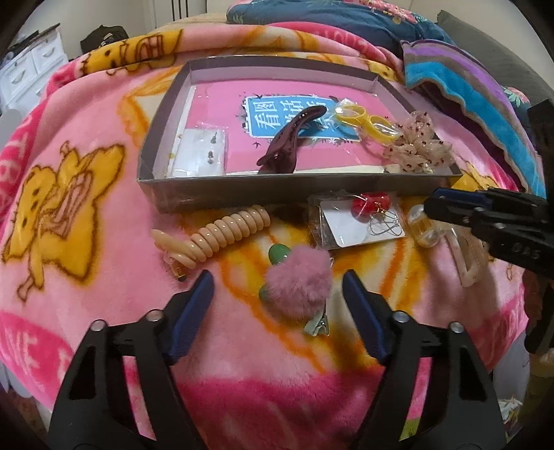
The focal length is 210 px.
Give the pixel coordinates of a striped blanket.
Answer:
(467, 97)

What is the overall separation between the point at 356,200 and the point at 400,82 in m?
0.416

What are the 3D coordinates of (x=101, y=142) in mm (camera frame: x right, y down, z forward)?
(-207, -93, 176)

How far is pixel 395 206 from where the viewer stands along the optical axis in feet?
0.551

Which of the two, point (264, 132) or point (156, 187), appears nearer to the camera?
point (156, 187)

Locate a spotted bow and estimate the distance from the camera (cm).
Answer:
(415, 148), 18.9 cm

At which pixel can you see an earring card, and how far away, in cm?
(204, 152), 16.5 cm

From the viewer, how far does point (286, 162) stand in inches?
6.22

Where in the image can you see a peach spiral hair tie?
(211, 238)

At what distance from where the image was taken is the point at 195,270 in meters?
0.126

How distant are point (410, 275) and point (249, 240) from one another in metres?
0.128

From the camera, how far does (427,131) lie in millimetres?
194

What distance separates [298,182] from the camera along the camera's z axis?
0.446 ft

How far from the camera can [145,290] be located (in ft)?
0.373

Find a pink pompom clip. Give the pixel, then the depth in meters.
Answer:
(299, 285), 0.101 meters

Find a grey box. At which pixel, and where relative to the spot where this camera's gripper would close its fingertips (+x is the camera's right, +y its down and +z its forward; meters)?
(262,199), offset (-0.009, -0.050, 0.017)

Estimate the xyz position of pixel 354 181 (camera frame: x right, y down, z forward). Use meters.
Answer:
(0.054, -0.028, 0.142)

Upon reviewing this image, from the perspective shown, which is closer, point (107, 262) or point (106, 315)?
point (106, 315)

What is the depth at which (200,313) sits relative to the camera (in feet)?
0.298

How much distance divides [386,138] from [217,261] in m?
0.195

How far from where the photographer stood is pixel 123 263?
120 mm

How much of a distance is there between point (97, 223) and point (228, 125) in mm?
155
